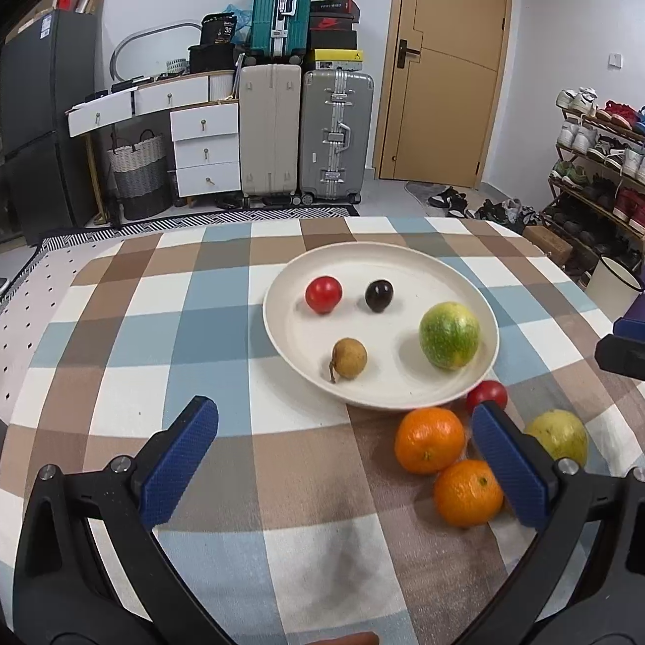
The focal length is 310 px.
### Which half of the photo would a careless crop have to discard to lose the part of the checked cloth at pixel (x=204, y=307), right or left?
left

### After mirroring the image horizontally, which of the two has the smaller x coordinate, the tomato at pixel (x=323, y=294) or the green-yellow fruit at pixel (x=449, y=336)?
the green-yellow fruit

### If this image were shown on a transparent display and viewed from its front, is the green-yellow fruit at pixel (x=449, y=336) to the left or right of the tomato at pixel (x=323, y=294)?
right

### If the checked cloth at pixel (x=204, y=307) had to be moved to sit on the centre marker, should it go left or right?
right

